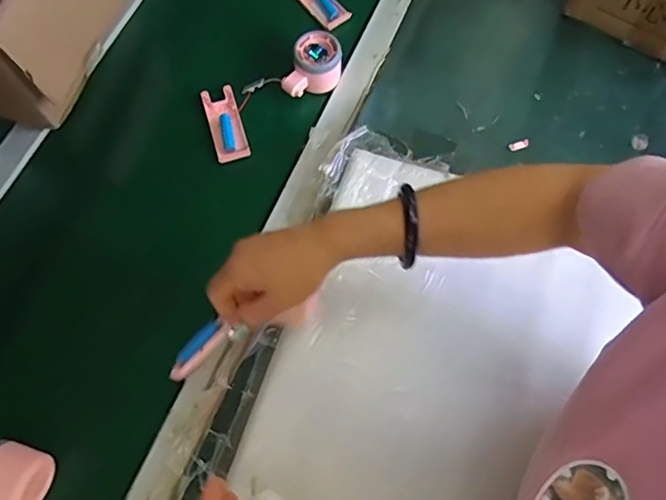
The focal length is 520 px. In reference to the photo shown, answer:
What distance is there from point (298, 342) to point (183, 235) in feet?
0.922

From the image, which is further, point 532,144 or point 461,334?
point 532,144

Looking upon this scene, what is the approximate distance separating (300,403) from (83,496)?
304mm

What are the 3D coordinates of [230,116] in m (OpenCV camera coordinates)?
(-0.129, -0.166, 0.653)

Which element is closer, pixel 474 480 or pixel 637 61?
pixel 474 480

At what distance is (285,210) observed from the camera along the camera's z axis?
0.630 meters

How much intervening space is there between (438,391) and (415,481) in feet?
0.304

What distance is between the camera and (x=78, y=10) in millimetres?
602

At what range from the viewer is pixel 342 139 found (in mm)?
616

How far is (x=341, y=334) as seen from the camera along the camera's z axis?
55.2 centimetres

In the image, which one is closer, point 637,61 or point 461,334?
point 461,334

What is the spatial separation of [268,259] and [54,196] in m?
0.453

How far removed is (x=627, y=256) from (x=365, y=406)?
321 millimetres

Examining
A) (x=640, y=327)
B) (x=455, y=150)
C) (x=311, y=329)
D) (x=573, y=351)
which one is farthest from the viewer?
(x=455, y=150)

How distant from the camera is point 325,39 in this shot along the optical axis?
0.639 m

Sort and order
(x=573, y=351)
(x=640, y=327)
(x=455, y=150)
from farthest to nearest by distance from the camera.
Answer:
(x=455, y=150), (x=573, y=351), (x=640, y=327)

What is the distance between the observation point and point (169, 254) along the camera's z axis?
2.423 ft

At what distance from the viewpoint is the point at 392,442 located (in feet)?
1.763

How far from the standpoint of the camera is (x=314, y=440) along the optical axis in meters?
0.539

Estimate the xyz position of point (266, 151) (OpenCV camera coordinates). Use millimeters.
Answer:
(-88, -129, 686)

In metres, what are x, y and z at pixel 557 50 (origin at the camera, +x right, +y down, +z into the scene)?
(0.297, -0.264, 0.690)

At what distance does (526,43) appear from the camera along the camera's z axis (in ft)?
2.269

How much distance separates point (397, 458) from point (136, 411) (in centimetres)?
36.3
